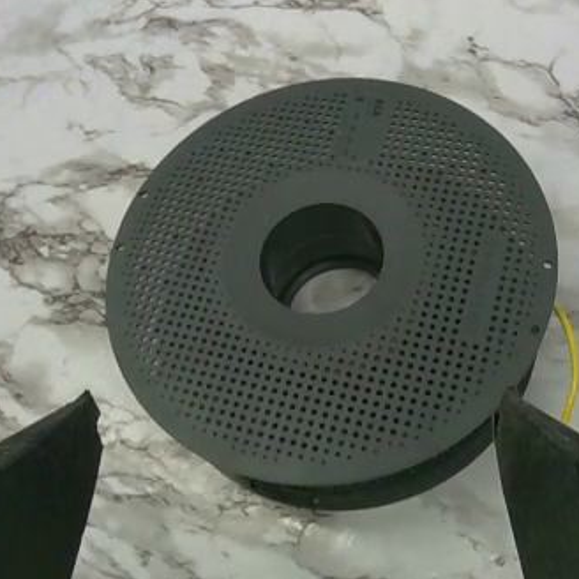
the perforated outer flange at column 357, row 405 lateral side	Right.
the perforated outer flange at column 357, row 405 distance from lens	0.275 meters.
